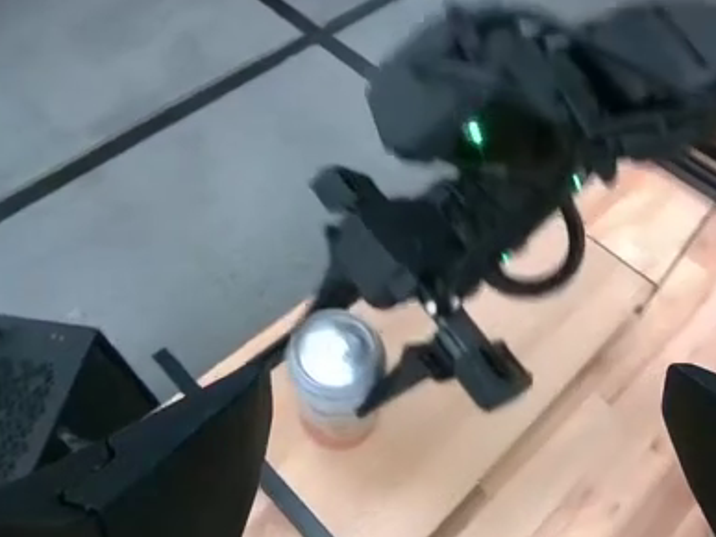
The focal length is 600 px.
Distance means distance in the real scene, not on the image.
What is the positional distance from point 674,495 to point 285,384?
0.363 m

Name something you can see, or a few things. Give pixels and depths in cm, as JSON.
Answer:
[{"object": "can", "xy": [332, 373], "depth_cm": 41.3}]

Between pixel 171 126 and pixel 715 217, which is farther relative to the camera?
pixel 171 126

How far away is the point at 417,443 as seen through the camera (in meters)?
0.501

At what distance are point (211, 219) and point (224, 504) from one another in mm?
1730

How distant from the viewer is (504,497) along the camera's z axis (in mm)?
514

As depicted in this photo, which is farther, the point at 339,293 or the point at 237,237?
the point at 237,237

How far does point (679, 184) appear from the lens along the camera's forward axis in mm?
705

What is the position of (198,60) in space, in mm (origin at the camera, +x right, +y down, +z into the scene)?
(-544, -718, 2151)

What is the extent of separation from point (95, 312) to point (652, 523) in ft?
4.770

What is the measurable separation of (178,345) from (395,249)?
133.1cm

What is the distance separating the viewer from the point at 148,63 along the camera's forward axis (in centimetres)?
215.3

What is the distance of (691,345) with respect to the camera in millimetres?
589

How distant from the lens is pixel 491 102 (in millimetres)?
262

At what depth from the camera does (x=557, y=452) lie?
53.3 cm

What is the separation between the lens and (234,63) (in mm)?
2140

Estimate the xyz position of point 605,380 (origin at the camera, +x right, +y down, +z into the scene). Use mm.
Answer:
(247, 111, 572)

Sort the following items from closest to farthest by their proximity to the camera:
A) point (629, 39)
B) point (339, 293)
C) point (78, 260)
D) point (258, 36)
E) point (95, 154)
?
1. point (629, 39)
2. point (339, 293)
3. point (78, 260)
4. point (95, 154)
5. point (258, 36)
